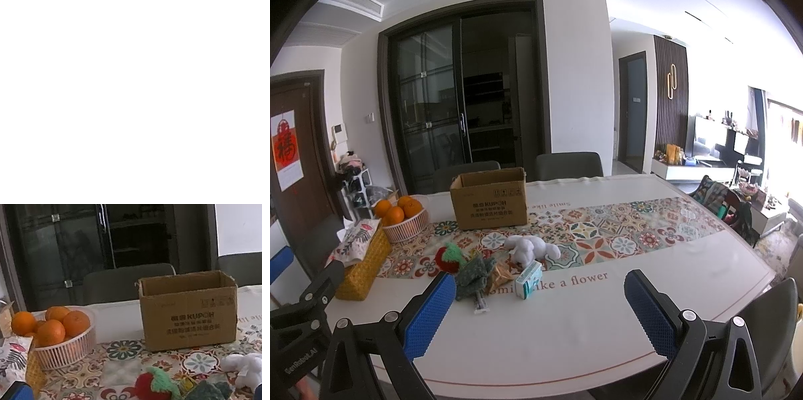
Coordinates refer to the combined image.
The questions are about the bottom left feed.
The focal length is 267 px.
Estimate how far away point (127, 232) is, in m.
2.828
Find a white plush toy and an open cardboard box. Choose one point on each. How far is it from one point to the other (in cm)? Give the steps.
White plush toy: pixel (255, 369), depth ≈ 46.0 cm
Open cardboard box: pixel (188, 310), depth ≈ 61.2 cm
Difference across the image ≈ 15.2 cm
Depth difference = 61.2 - 46.0 = 15.2 cm
Distance = √(difference across the image² + depth difference²) = √(15.2² + 15.2²) = 21.5 cm
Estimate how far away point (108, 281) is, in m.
1.013
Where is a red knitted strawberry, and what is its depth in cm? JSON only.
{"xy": [156, 389], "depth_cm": 45.5}
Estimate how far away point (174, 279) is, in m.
0.730
